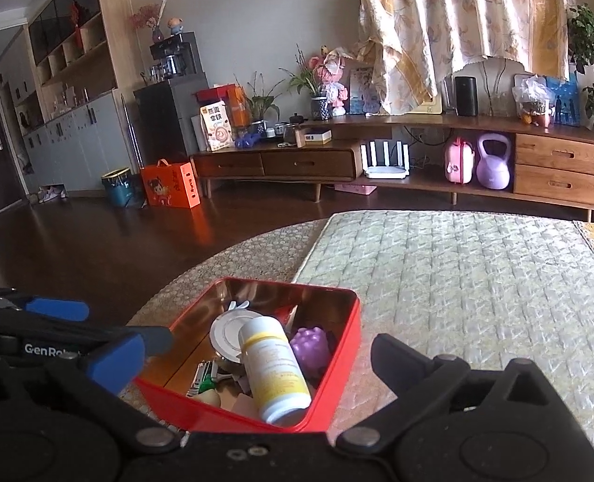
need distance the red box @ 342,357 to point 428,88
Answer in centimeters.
approx. 171.4 centimeters
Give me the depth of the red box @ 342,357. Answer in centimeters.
approx. 30.9 centimeters
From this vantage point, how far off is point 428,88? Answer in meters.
approx. 1.614 meters
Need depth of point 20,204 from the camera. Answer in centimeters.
approx. 383.9 centimeters
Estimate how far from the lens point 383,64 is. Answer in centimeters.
approx. 163.8 centimeters
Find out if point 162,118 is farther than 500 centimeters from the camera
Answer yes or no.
no
